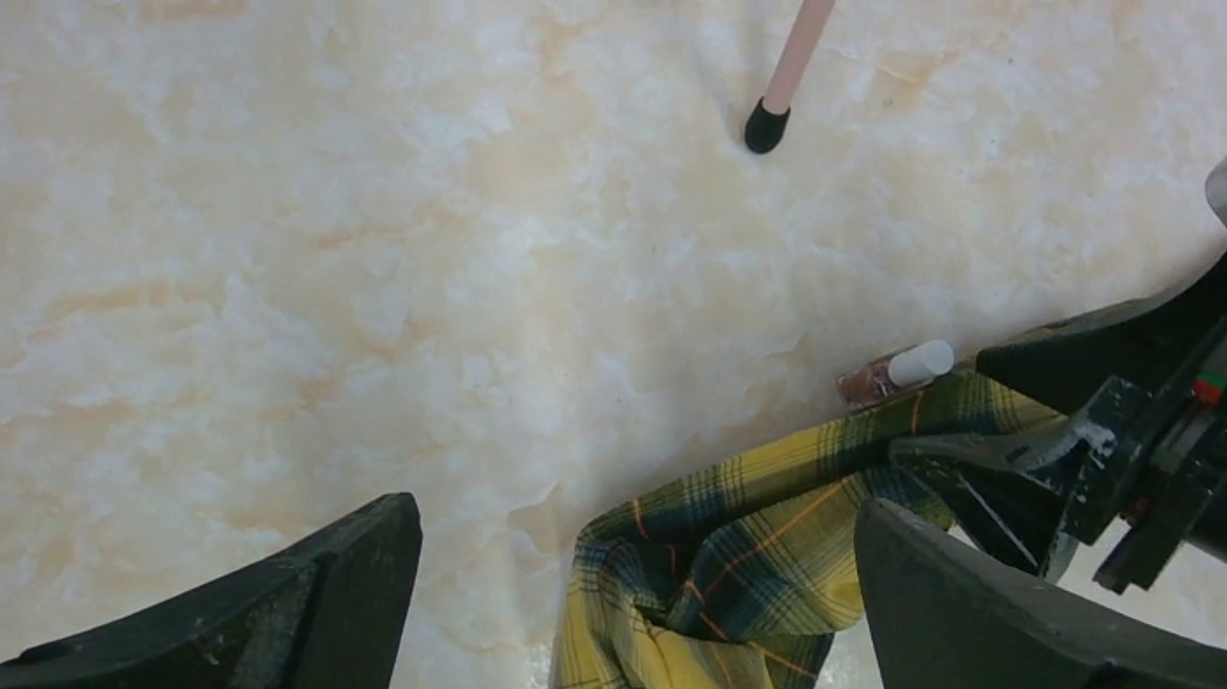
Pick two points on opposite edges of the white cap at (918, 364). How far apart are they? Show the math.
True size ≈ 3.0 cm
Opposite edges: (888, 377), (952, 351)
Size in pixels = √((952 − 888)² + (377 − 351)²) = 69 px
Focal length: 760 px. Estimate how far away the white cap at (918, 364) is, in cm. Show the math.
Depth = focal length × true size ÷ size in pixels = 760 × 3.0 ÷ 69 = 33.0 cm
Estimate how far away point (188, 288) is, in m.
0.34
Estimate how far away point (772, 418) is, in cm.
38.2
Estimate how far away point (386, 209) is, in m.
0.36
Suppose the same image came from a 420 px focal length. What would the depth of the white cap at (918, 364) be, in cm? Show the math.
Depth = focal length × true size ÷ size in pixels = 420 × 3.0 ÷ 69 = 18.3 cm
